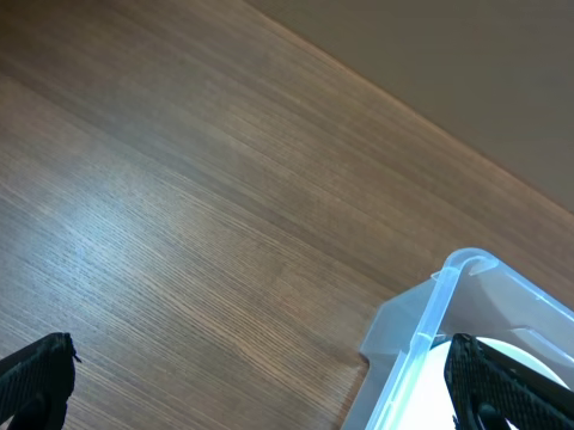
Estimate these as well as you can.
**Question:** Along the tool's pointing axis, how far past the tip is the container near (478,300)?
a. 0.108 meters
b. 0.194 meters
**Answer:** b. 0.194 meters

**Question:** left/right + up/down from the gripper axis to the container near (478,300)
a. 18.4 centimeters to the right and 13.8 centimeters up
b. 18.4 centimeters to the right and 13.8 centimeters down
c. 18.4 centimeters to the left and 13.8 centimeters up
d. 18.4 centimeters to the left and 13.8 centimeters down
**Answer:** b. 18.4 centimeters to the right and 13.8 centimeters down

